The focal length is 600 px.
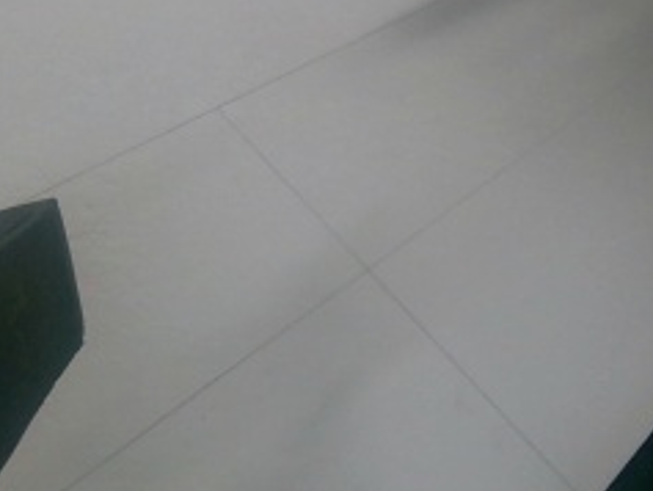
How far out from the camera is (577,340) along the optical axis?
21.9 centimetres

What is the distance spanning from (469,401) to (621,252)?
99 millimetres

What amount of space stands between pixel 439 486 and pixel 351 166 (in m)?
0.13

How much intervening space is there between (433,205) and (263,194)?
68mm

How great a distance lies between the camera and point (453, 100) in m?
0.27

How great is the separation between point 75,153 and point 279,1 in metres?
0.12

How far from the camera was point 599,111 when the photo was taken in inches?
11.23

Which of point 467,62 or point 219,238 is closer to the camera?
point 219,238

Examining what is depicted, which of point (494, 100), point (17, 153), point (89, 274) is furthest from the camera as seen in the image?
point (494, 100)

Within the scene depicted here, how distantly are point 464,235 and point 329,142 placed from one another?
0.07 meters

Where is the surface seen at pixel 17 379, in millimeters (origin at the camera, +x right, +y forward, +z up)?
(-38, 73, -16)

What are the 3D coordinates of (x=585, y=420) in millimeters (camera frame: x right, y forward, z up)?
(90, 203, -61)

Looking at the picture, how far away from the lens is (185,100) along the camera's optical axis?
249 mm

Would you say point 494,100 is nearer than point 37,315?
No

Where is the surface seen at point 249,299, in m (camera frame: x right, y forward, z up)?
(-0.027, 0.207, -0.019)

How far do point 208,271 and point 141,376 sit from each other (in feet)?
0.14

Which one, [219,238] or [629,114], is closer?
[219,238]

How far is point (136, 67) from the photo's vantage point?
254 millimetres

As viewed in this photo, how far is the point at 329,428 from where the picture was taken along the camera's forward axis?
187 mm

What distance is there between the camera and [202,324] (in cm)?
19.9

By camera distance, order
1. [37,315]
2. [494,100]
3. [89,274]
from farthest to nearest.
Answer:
[494,100]
[89,274]
[37,315]

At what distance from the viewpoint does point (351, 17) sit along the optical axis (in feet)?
0.96

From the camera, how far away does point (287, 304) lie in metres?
0.21
